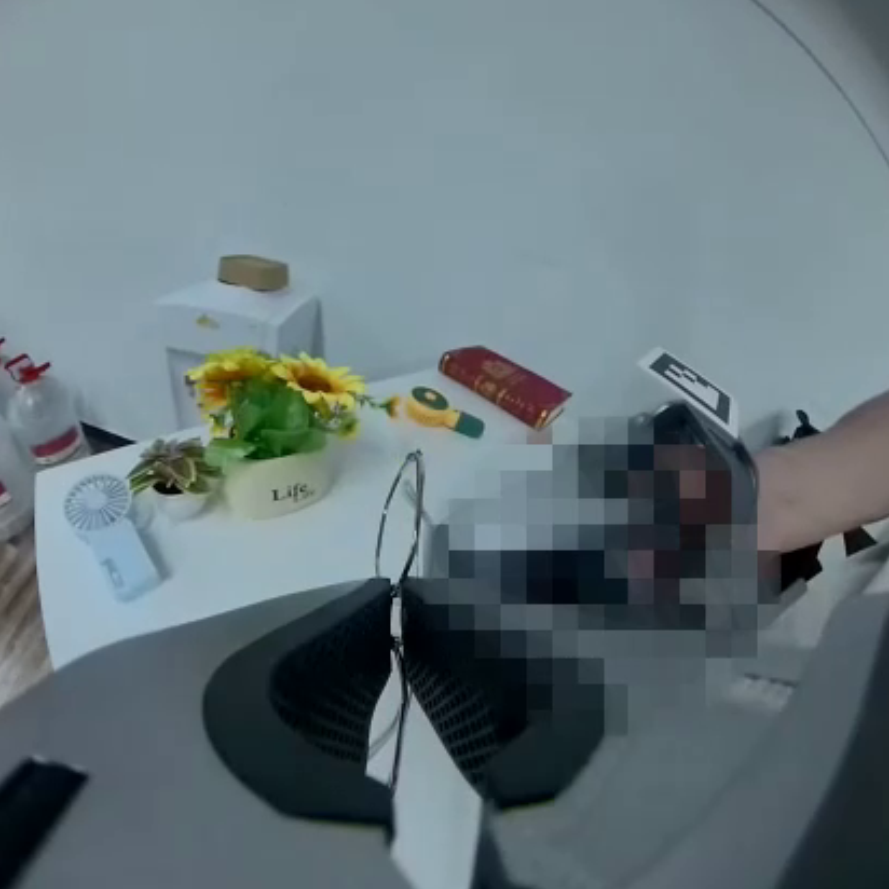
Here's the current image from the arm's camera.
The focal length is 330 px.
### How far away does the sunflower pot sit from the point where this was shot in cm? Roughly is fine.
About 31cm

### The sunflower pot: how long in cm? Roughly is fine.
About 11cm

